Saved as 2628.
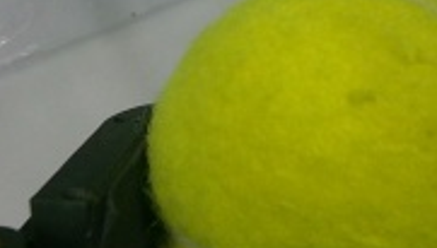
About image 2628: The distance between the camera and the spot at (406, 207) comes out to 6.8 cm.
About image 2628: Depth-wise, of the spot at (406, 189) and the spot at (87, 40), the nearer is the spot at (406, 189).
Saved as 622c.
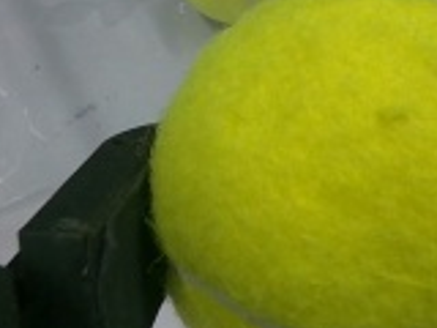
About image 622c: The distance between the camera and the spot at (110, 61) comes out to 31.9 cm.
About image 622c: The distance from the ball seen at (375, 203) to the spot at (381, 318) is 1.3 cm.
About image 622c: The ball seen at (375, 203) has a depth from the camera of 6.8 cm.
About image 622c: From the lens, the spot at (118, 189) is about 8.0 cm away.
